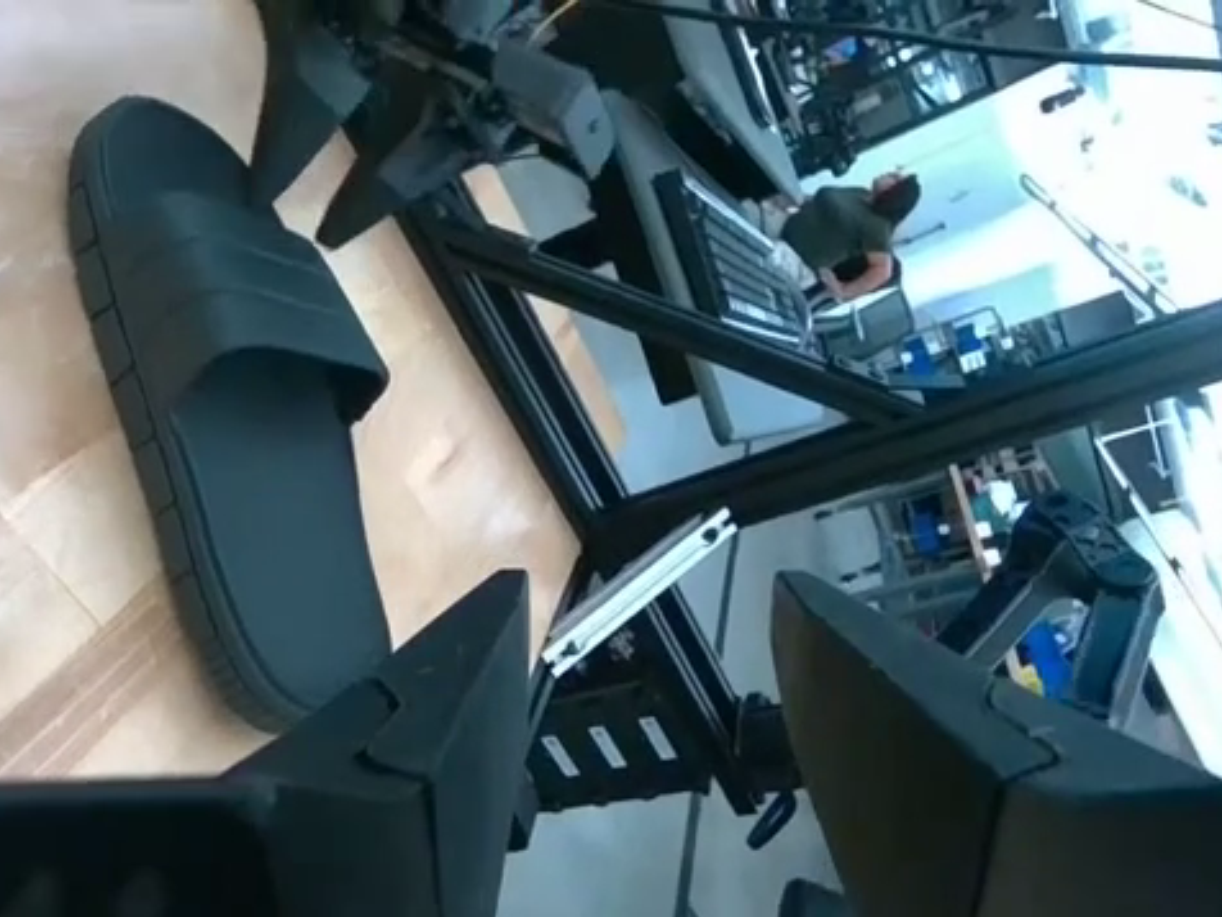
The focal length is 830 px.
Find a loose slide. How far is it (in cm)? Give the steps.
Position in the image: (250, 437)
Opposite edges: (126, 436), (379, 358)
Span in pixels = √((379 - 126)² + (436 - 358)²) = 265 px
Actual span ≈ 9.3 cm
Depth = focal length · actual span / span in pixels = 830 · 9.3 / 265 = 29.1 cm
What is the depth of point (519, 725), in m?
0.09
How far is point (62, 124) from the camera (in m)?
0.31
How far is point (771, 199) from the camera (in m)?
1.20
